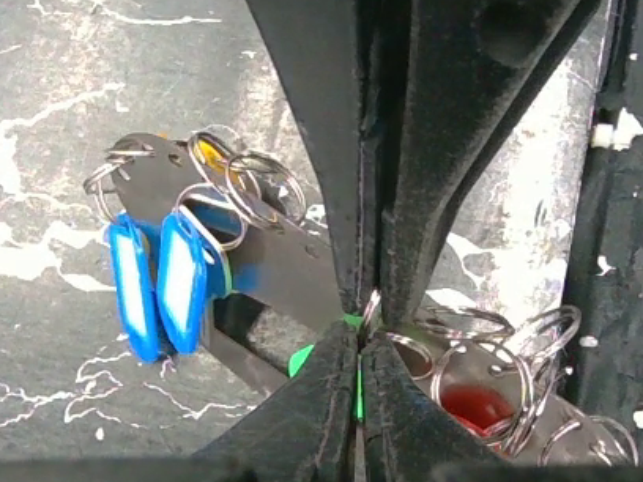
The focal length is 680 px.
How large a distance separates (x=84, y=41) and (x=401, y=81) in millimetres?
177

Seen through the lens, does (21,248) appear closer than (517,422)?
No

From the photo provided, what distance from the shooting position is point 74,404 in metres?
0.223

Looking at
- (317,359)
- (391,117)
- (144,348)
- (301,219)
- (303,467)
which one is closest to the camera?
(303,467)

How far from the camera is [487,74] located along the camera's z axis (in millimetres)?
82

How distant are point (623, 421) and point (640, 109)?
10.5 centimetres

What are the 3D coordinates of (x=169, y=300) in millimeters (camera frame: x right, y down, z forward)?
(-40, 16, 185)

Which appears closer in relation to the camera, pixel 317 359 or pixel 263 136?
pixel 317 359

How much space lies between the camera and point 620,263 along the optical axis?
21.9 cm

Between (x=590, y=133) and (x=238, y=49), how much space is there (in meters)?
0.122

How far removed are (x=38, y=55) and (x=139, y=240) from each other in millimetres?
88

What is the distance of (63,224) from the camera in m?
0.230

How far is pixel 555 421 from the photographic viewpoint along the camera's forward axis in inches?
6.01

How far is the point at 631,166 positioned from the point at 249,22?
13.7 centimetres

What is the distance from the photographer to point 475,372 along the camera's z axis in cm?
15.0

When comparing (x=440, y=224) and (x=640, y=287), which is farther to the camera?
(x=640, y=287)

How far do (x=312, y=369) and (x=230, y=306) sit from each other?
0.367 feet

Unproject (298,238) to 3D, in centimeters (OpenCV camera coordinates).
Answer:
(-0.6, -0.1, 18.0)

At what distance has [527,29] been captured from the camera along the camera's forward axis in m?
0.074

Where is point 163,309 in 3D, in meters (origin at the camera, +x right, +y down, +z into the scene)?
(-0.043, 0.019, 0.189)

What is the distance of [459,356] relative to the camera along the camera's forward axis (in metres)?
0.150

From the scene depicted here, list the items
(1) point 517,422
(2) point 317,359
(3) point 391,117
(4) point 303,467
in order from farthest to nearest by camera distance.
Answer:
(1) point 517,422, (2) point 317,359, (3) point 391,117, (4) point 303,467

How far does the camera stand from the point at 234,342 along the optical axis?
0.715 feet
